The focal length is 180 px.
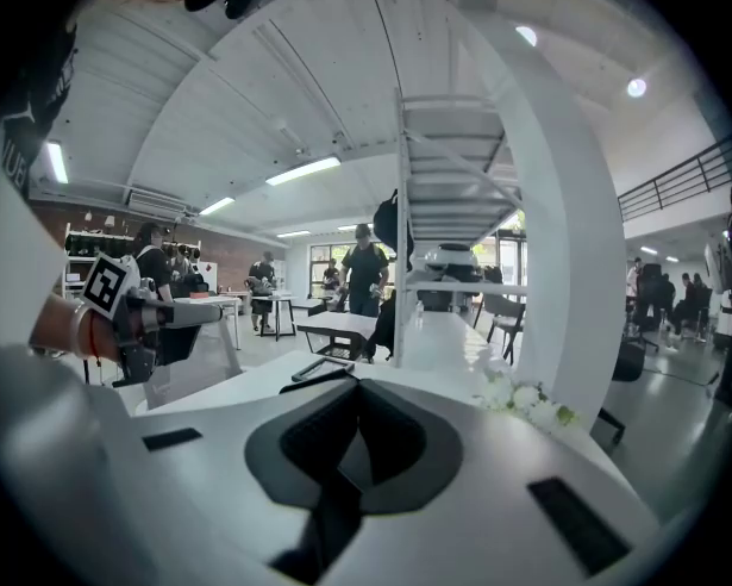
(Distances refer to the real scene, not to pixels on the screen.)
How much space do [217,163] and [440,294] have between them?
13.786 ft

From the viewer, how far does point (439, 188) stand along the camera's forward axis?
0.689m

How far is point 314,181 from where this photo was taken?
2.964 m

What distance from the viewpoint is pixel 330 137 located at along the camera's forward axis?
1.886 meters

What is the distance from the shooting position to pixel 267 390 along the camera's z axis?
372 millimetres

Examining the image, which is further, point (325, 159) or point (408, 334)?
point (325, 159)

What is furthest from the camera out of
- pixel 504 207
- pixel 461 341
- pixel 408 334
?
pixel 408 334

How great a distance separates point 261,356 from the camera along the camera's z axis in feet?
8.001

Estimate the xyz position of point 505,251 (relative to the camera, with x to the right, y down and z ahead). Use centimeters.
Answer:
(420.4, -121.7, 454.8)

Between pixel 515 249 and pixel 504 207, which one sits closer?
pixel 504 207

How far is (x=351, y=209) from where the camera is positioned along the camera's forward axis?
13.808ft

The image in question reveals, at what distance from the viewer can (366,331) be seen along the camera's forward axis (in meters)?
1.442

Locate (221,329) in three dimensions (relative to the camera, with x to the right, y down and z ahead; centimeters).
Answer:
(-74.1, 19.2, 76.4)

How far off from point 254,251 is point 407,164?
568.5 cm

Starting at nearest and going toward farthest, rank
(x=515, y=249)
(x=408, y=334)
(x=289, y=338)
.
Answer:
(x=408, y=334)
(x=289, y=338)
(x=515, y=249)

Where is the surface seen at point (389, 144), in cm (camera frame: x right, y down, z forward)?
(32.9, -198.4, 197.0)

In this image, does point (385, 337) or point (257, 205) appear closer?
point (385, 337)

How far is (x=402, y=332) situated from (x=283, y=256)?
18.571 feet

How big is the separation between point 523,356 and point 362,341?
111.1cm

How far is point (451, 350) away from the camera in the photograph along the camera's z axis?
104.8cm

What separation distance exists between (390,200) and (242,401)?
0.814m

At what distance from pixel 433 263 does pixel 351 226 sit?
13.160 feet

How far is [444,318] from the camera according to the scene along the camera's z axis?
82.02 inches
